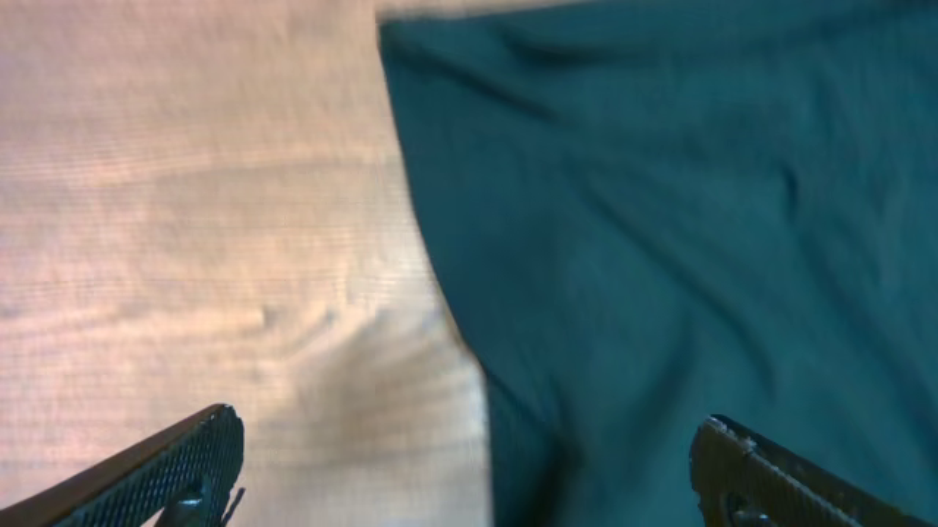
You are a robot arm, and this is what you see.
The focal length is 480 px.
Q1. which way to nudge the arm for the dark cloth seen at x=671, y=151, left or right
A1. From what I can see, right.

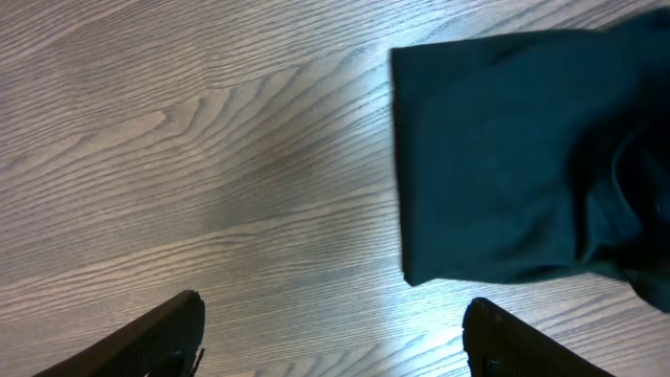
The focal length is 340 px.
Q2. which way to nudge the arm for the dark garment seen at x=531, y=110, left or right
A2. From what I can see, right.

